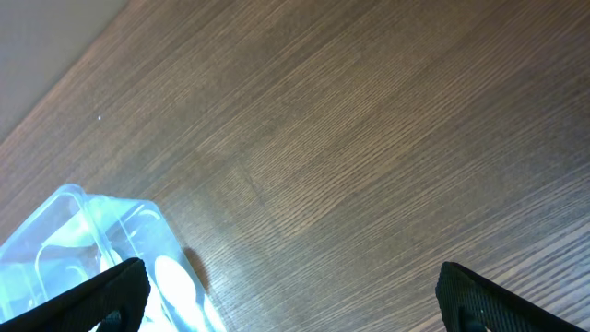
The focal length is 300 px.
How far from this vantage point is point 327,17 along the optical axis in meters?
0.310

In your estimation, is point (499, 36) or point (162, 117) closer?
point (499, 36)

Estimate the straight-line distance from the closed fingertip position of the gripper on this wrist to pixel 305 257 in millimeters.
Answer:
198

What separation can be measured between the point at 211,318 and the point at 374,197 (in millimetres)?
206

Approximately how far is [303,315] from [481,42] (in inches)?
11.56

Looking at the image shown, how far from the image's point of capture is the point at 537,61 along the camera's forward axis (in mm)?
245

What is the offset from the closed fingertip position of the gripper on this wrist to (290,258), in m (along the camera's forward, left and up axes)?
(0.195, 0.001, -0.056)

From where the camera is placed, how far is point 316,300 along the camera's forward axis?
0.277 metres

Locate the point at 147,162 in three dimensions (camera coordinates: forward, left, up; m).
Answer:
(0.361, 0.176, 0.003)

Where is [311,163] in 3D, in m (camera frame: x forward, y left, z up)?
(0.295, -0.019, 0.001)

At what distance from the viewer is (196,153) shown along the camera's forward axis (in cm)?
34.0

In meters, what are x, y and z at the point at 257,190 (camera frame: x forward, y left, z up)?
(0.310, 0.036, -0.026)

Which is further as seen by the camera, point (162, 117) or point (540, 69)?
point (162, 117)

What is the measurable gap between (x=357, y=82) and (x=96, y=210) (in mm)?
267

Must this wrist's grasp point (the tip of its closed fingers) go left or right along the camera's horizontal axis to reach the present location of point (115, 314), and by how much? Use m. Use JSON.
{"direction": "left", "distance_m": 0.048}

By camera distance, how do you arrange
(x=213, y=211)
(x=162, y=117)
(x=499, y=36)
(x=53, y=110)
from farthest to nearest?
(x=53, y=110) > (x=162, y=117) > (x=213, y=211) > (x=499, y=36)

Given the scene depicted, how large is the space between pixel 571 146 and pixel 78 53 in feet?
1.876

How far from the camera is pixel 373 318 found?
0.259 m

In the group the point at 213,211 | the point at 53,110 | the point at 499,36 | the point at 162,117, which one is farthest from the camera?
the point at 53,110

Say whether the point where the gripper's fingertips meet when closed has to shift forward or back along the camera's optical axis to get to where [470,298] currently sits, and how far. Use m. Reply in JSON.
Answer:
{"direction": "back", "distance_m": 0.017}

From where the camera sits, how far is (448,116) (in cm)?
26.1

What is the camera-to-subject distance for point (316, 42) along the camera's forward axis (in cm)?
31.0

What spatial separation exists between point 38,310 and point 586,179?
0.321 meters

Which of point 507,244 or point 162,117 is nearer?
point 507,244

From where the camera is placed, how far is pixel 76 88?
41.8 centimetres

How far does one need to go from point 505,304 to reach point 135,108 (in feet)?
1.345

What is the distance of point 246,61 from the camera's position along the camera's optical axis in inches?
13.15
